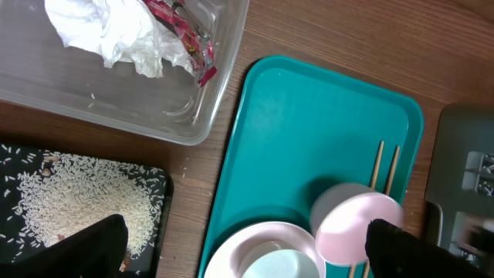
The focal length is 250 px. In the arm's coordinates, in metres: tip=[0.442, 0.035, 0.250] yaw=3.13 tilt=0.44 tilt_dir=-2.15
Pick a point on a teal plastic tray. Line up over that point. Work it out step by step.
Teal plastic tray: at (314, 120)
Spot straight below the gripper: (201, 147)
Offset right in the picture ≈ 0.167 m
Offset up in the picture ≈ 0.037 m
Picture right, in the arm's axes = (cos(yaw), sin(yaw)) = (cos(3.13), sin(3.13)) = (-1.000, 0.012)
Picture up, in the arm's axes = (-sin(yaw), cos(yaw)) = (-0.012, -1.000)
Move = offset right · picture right + offset up · picture up = 0.167 · (-1.000, 0.012) + 0.037 · (-0.012, -1.000) = (-0.167, -0.035) m
Goal = tip + move = (0.442, 0.035) + (-0.167, -0.035) = (0.275, 0.000) m
Length of the move = √((-0.167)² + (-0.035)²) = 0.171 m
Already lined up (within 0.02 m)? 0.171 ≥ 0.02, so no
